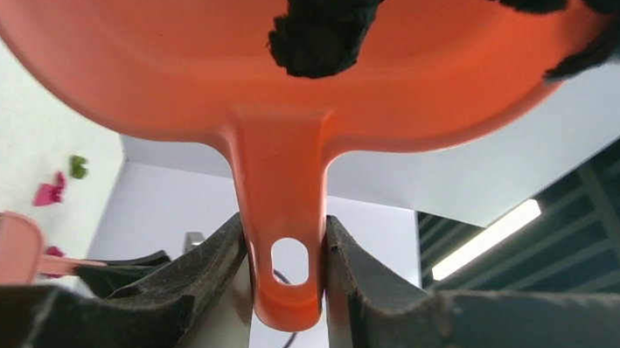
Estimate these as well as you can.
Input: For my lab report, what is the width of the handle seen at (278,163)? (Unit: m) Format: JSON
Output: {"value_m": 0.024}
